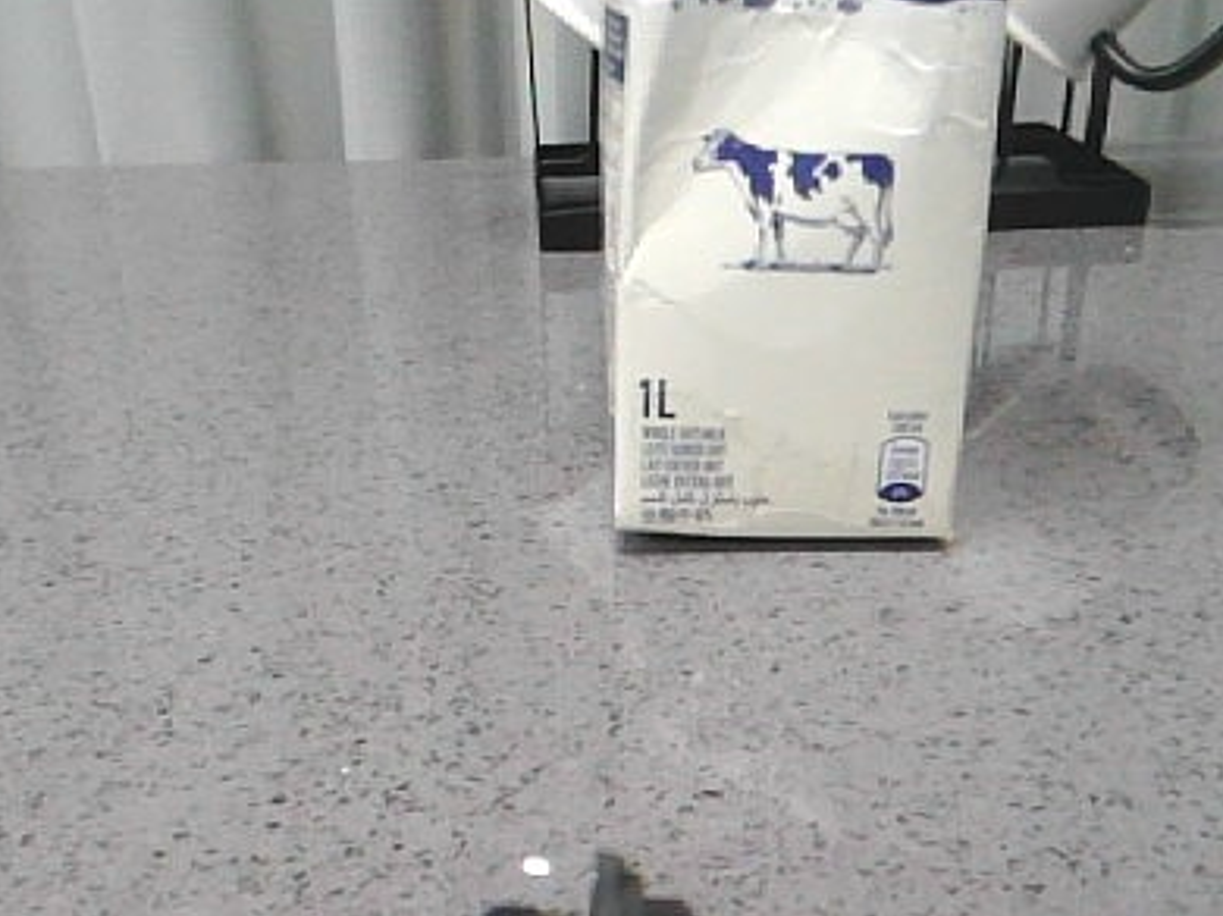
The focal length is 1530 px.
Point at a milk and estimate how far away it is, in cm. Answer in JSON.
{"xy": [794, 123], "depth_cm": 29.1}
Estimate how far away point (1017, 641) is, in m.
0.296
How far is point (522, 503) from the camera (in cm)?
36.4
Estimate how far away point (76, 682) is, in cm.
29.5
